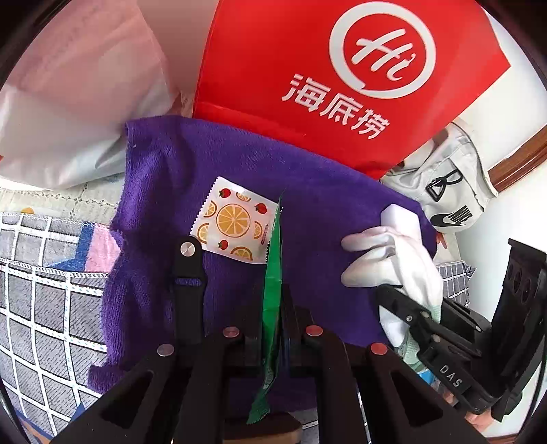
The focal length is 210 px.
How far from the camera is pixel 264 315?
0.299ft

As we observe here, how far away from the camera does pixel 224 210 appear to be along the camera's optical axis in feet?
0.53

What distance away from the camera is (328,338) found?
0.239 feet

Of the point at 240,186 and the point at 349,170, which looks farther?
the point at 349,170

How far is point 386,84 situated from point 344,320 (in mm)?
203

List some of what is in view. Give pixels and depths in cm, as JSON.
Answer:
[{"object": "green sachet", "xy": [272, 301], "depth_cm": 9.6}, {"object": "fruit-printed packet", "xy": [232, 220], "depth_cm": 16.1}]

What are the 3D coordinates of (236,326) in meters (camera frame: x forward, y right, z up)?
(0.082, -0.014, -0.038)

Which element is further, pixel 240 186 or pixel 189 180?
pixel 240 186

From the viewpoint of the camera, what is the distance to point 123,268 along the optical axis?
0.296 ft

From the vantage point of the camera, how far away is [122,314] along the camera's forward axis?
8.5cm

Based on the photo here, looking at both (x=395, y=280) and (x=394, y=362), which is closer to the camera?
(x=394, y=362)

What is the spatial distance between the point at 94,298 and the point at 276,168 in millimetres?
182

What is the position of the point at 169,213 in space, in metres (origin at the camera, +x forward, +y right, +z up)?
(0.134, -0.070, 0.016)

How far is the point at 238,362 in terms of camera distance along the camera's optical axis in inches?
2.62

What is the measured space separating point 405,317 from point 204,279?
15.2cm

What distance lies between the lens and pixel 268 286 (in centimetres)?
10.1

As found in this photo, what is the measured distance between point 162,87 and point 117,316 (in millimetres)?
161

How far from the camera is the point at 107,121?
88 millimetres
